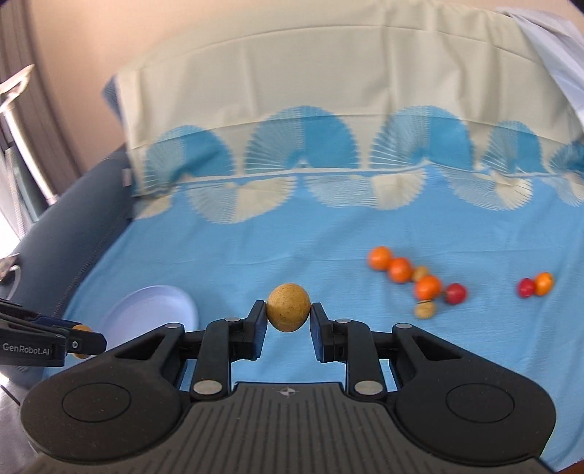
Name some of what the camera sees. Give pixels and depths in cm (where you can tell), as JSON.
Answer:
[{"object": "similar tan round fruit", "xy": [288, 307], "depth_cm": 12.8}, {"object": "plate", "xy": [153, 310], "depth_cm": 39.5}, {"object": "small orange", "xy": [544, 284]}]

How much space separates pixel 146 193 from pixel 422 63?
745 millimetres

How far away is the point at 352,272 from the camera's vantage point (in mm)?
395

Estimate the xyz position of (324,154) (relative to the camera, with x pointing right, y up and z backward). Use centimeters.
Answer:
(7.8, 20.3, -59.1)

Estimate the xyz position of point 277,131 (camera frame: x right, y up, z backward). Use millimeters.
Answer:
(-27, 252, -578)

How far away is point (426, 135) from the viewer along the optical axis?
52.1cm

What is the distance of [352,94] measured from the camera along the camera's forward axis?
0.518m

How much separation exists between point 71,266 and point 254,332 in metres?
0.566

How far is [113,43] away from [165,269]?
2.553 feet

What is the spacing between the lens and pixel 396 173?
0.545 m

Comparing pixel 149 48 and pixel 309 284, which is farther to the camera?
pixel 149 48

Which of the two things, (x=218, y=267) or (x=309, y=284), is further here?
(x=218, y=267)

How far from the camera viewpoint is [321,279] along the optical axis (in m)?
0.396

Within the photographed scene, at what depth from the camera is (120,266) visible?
499 millimetres

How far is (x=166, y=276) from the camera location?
0.460m

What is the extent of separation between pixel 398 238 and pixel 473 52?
0.490 metres

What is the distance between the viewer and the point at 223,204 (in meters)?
0.574

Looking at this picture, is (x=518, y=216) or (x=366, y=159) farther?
(x=366, y=159)
